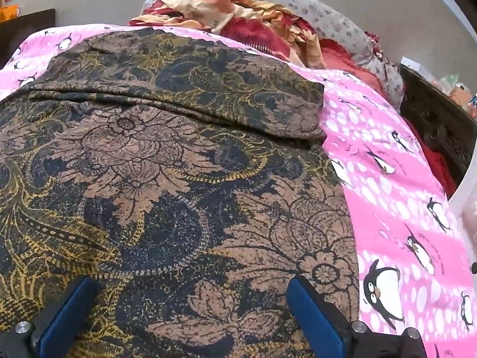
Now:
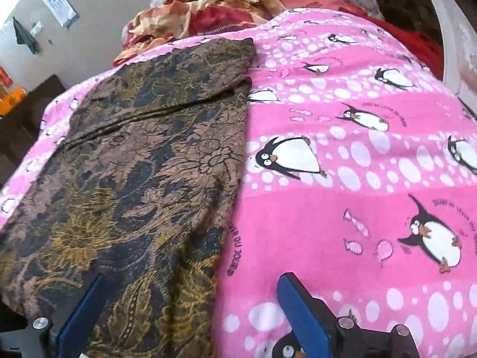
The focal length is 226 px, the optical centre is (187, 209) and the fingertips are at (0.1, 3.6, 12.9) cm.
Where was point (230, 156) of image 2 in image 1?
[352, 281]
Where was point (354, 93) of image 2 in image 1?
[412, 215]
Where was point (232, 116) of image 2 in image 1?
[329, 195]
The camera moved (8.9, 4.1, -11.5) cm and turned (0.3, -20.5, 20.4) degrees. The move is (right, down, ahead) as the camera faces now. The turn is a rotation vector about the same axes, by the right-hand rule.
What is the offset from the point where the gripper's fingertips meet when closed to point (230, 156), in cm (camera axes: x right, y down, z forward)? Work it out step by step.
Match in image 1: (352, 281)
Lens distortion: too large to triangulate
Estimated depth ≈ 17.8 cm
Right of the camera ≈ 3.5 cm
Down from the camera ≈ -4.3 cm
From the fingertips = (right, down, depth) - fingertips = (3.5, -4.3, 17.8) - (0.1, 3.6, 12.9) = (3.4, -7.9, 4.9) cm
Would the fingertips close on that exact spot? no
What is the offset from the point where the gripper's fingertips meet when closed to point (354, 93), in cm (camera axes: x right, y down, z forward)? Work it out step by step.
Match in image 1: (412, 215)
Lens distortion: too large to triangulate
Estimated depth ≈ 17.1 cm
Right of the camera ≈ 18.2 cm
Down from the camera ≈ -12.7 cm
From the fingertips = (right, down, depth) - fingertips = (18.2, -12.7, 17.1) - (0.1, 3.6, 12.9) = (18.1, -16.3, 4.2) cm
Would the fingertips close on that exact spot? no
